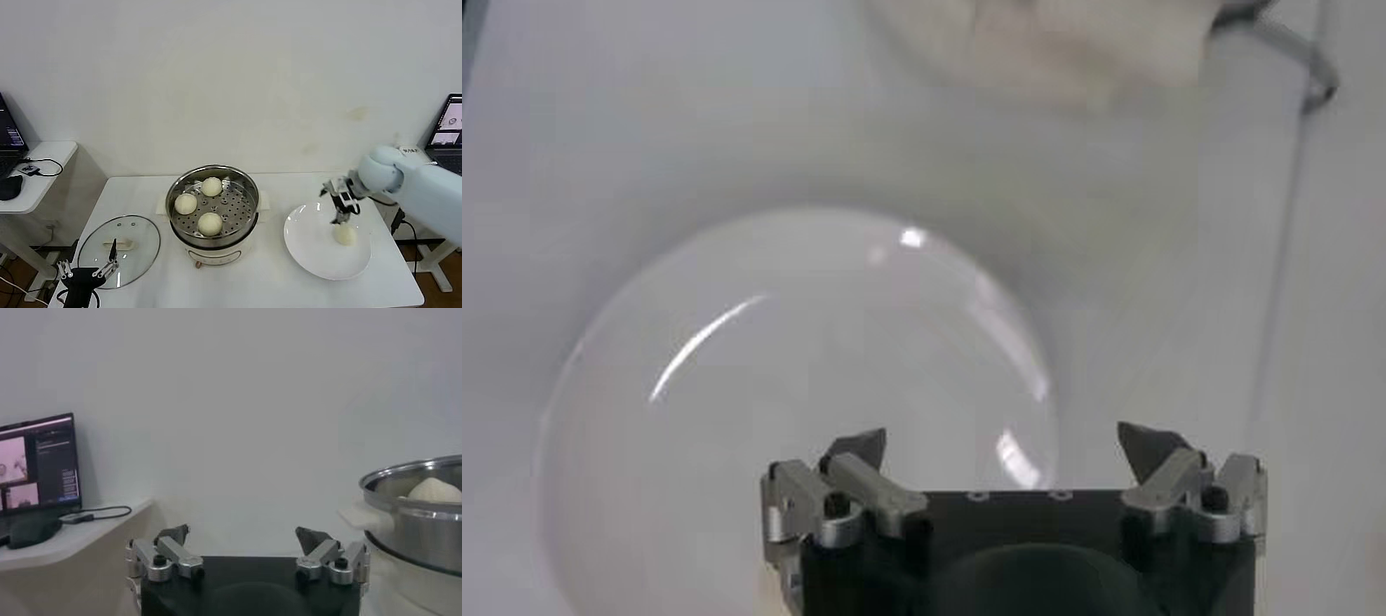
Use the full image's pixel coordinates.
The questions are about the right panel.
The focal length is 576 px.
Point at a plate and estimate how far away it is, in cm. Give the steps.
Position in the image: (680, 429)
Edge pixels: (540, 518), (1008, 294)
Size in pixels = sqrt((1008 - 540)^2 + (518 - 294)^2) = 519 px
Real size ≈ 30.0 cm
Depth = focal length * real size / size in pixels = 576 * 30.0 / 519 = 33.3 cm
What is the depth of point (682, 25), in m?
0.350
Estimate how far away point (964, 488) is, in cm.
40.8
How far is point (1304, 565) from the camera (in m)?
0.525
